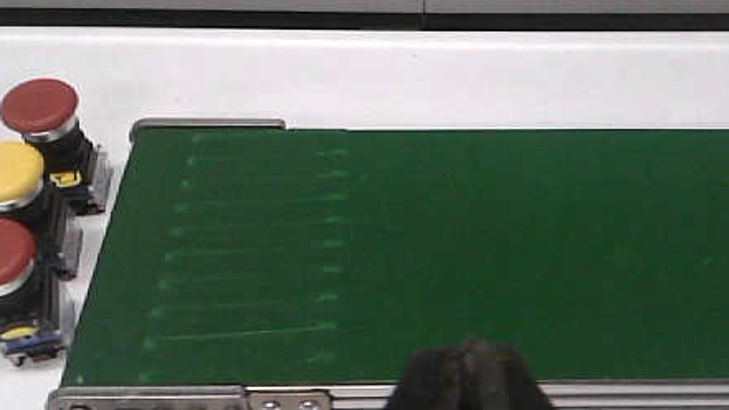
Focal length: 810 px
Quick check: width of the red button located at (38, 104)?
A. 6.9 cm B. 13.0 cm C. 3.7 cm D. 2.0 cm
C

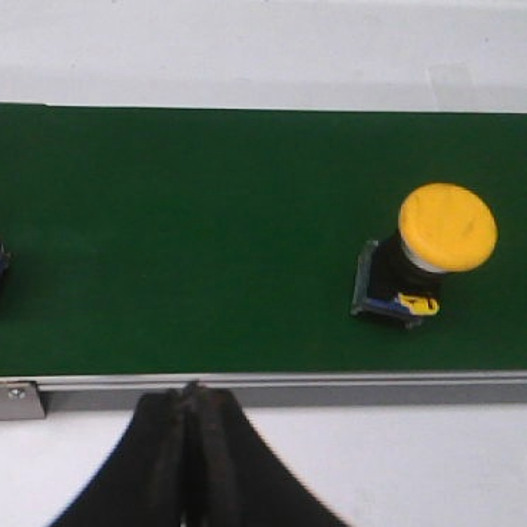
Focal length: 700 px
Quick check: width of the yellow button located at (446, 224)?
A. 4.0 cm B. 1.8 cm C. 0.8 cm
A

